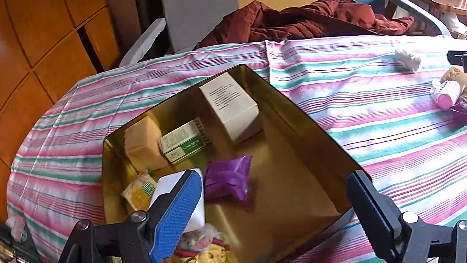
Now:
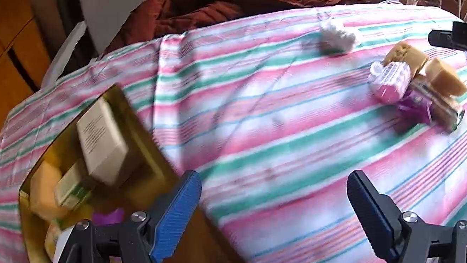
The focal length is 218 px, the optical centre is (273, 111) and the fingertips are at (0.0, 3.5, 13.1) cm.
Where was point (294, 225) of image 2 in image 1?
[386, 177]
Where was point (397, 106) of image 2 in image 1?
[450, 110]
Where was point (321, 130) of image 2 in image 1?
[400, 120]
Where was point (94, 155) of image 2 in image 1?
[225, 111]
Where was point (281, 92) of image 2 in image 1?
[371, 92]
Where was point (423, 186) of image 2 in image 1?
out of view
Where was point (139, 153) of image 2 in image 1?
[260, 120]
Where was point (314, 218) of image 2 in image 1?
[399, 174]
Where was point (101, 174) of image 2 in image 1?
[230, 128]
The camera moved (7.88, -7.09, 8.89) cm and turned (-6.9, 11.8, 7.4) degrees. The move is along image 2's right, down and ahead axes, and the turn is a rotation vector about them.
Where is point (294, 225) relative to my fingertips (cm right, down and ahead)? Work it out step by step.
Match in image 1: (386, 177)
Lens distortion: large, but it mostly cancels out here
With the camera's turn undone = (386, 177) rotated by (6.9, -11.8, -7.4) degrees = (337, 134)
Shift in y = 134 - 225 = -91 px
Pixels from centre = 134 - 111 = 23 px
Depth = (focal length * move down - pixels from centre * move ahead) / shift = (218 * (-7.09) - 23 * 8.89) / (-91) = (-1545.62 - 204.47) / (-91) = -1750.09 / (-91) = 19.2 cm
Right of the camera ~ 2.0 cm
Down from the camera ~ 11.1 cm
From the fingertips = (right, down, depth) - fingertips = (2.0, 11.1, 19.2) - (0.0, 3.5, 13.1) = (2.0, 7.6, 6.1) cm
Would the fingertips close on that exact spot? no
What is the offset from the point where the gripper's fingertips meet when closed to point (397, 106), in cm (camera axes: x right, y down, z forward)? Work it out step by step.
Match in image 1: (450, 110)
Lens distortion: too large to triangulate
Estimated depth ~ 25.5 cm
Right of the camera ~ 16.3 cm
Down from the camera ~ -0.6 cm
From the fingertips = (right, down, depth) - fingertips = (16.3, -0.6, 25.5) - (0.0, 3.5, 13.1) = (16.3, -4.1, 12.4) cm
Would the fingertips close on that exact spot? no
